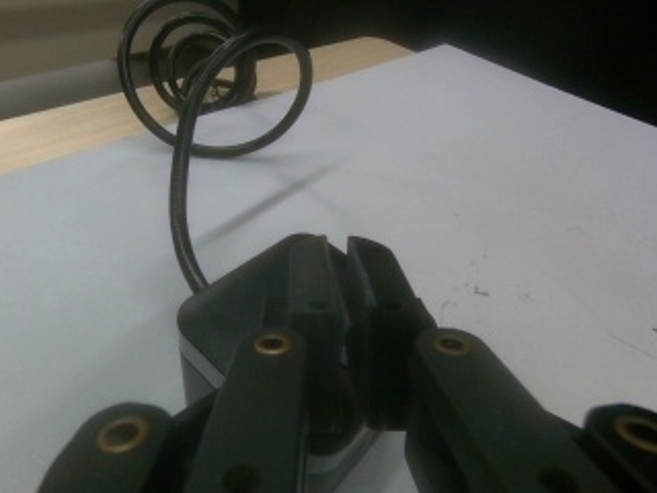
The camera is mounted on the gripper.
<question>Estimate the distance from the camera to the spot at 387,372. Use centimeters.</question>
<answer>Approx. 8.3 cm.</answer>
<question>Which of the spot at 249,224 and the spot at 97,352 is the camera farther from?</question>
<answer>The spot at 249,224.</answer>
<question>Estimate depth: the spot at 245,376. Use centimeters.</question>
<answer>Approx. 6.6 cm.</answer>
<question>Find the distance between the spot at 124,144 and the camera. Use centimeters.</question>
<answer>Approx. 27.1 cm.</answer>
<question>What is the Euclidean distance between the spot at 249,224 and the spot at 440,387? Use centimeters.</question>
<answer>Approx. 18.5 cm.</answer>
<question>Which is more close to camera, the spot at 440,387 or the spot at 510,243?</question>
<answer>The spot at 440,387.</answer>
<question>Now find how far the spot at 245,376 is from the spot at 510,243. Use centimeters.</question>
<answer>Approx. 23.3 cm.</answer>
